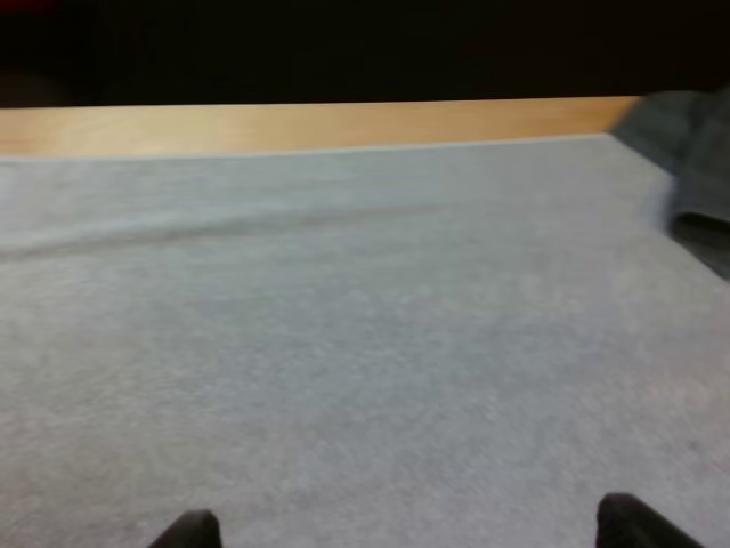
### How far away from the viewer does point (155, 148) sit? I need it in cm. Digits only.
49.1

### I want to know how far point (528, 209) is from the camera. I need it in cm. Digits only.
51.5

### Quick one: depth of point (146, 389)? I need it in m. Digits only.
0.398

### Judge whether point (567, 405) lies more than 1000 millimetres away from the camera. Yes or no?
No.

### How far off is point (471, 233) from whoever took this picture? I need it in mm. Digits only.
495

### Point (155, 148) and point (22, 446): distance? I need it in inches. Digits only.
8.6

